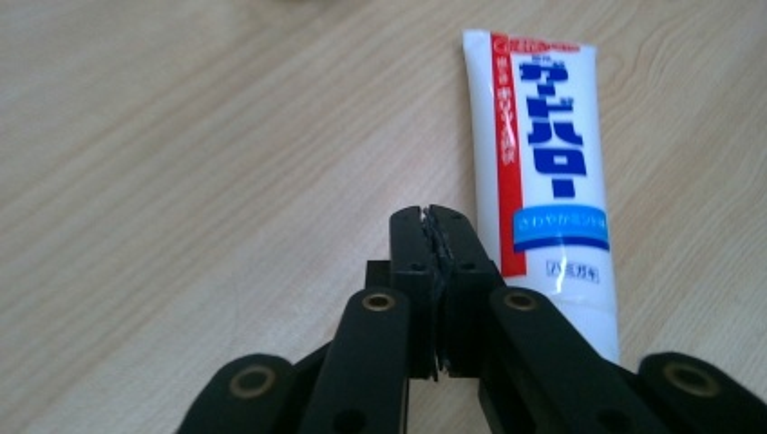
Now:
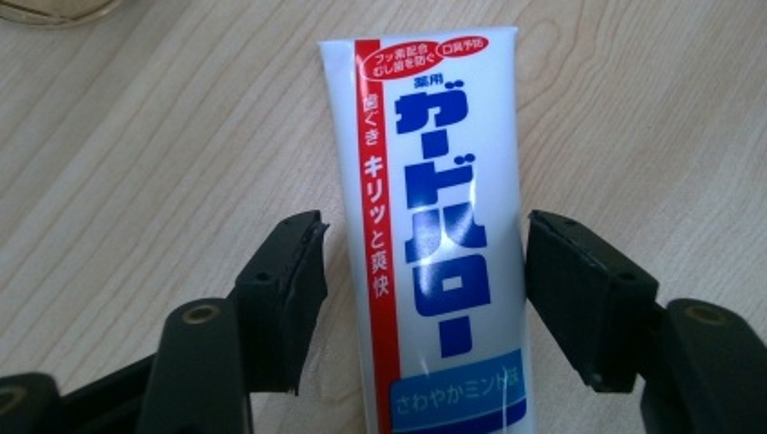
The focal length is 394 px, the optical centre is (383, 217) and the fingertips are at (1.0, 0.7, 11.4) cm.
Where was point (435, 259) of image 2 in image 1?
[548, 146]
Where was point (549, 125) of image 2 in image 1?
[613, 117]
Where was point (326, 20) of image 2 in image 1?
[463, 26]
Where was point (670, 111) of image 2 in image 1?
[702, 124]
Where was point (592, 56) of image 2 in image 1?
[646, 80]
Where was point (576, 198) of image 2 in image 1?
[633, 165]
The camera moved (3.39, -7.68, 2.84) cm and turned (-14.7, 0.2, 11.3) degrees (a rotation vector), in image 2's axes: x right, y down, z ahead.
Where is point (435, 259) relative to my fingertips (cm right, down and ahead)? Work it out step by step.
In image 1: (548, 146)
Lens distortion: small
Corrected for the turn = (548, 146) rotated by (14.7, -0.2, -11.3) degrees = (533, -1)
Disparity in y = -1 - 259 = -260 px
Pixels from centre = -1 - 217 = -218 px
Depth = (focal length · move down - pixels from centre · move ahead) / disparity = (394 · (-7.68) - (-218) · 2.84) / (-260) = (-3025.92 - (-619.12)) / (-260) = -2406.8 / (-260) = 9.3 cm
Right of the camera = (x - centre x) · depth / focal length = (435 - 383) · 9.3 / 394 = 1.2 cm
Down from the camera = (y - centre y) · depth / focal length = (259 - 217) · 9.3 / 394 = 1.0 cm
From the fingertips = (right, down, depth) - fingertips = (1.2, 1.0, 9.3) - (1.0, 0.7, 11.4) = (0.2, 0.3, -2.1) cm
Is that point where the fingertips would close? yes
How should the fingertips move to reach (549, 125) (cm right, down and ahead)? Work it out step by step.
In image 1: (613, 117)
Lens distortion: small
Corrected for the turn = (613, 117) rotated by (14.7, -0.2, -11.3) degrees = (602, -51)
Disparity in y = -51 - 125 = -176 px
Pixels from centre = -51 - 217 = -268 px
Depth = (focal length · move down - pixels from centre · move ahead) / disparity = (394 · (-7.68) - (-268) · 2.84) / (-176) = (-3025.92 - (-761.12)) / (-176) = -2264.8 / (-176) = 12.9 cm
Right of the camera = (x - centre x) · depth / focal length = (549 - 383) · 12.9 / 394 = 5.4 cm
Down from the camera = (y - centre y) · depth / focal length = (125 - 217) · 12.9 / 394 = -3.0 cm
From the fingertips = (right, down, depth) - fingertips = (5.4, -3.0, 12.9) - (1.0, 0.7, 11.4) = (4.4, -3.7, 1.5) cm
Is that point where the fingertips would close? no
